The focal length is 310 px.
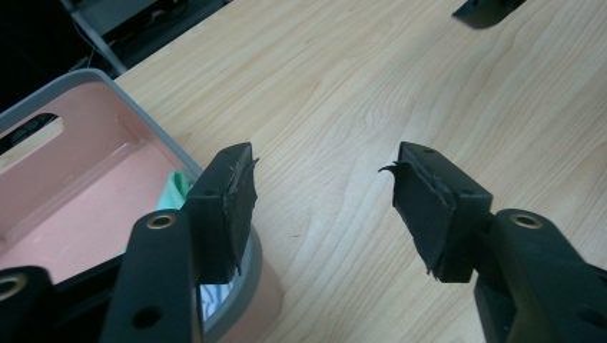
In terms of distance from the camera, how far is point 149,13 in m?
1.659

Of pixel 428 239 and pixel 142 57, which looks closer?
pixel 428 239

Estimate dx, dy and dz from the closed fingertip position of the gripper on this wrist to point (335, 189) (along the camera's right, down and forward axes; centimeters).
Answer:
(1.6, 1.2, 14.3)

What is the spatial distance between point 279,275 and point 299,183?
78mm

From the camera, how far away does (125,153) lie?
32.2 cm

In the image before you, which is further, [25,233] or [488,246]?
[25,233]

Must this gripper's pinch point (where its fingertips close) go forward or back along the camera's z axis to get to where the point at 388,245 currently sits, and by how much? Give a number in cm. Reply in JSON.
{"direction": "forward", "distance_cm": 11.0}

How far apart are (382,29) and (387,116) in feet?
0.444

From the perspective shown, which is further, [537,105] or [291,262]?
[537,105]

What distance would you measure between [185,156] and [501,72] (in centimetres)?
28.6

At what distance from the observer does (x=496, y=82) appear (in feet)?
0.924

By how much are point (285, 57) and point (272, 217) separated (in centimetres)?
20.6

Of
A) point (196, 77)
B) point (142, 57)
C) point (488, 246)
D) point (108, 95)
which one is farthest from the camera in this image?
point (142, 57)

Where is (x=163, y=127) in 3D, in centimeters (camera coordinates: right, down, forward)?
(-15.4, -4.9, 34.2)

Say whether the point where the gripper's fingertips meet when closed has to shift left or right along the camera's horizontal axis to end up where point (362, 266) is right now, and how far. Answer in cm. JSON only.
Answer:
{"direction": "right", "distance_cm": 3.1}

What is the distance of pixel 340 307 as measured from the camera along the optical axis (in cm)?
20.5

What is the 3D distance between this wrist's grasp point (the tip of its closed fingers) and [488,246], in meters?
0.054

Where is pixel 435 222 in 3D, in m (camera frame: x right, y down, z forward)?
(0.036, 0.014, 0.085)

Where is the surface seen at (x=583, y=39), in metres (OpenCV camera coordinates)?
(0.260, -0.124, 0.288)

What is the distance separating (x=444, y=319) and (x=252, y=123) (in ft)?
0.771

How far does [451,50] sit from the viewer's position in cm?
31.6

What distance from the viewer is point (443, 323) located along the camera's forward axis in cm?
18.9

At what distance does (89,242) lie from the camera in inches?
10.77

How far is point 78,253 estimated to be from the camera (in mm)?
270

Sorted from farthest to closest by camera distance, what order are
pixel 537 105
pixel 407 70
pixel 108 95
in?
pixel 407 70, pixel 108 95, pixel 537 105

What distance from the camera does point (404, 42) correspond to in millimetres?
337

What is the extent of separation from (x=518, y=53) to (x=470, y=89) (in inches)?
2.59
